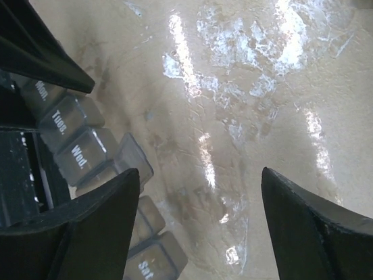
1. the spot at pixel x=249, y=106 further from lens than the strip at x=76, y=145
yes
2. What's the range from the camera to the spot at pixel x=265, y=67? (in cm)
about 21 cm
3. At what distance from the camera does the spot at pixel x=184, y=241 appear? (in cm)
about 24 cm
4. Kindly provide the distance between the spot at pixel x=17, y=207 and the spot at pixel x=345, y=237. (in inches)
about 13 in
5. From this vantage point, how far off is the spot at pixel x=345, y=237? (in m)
about 0.06 m
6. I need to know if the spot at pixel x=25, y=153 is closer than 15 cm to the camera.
no
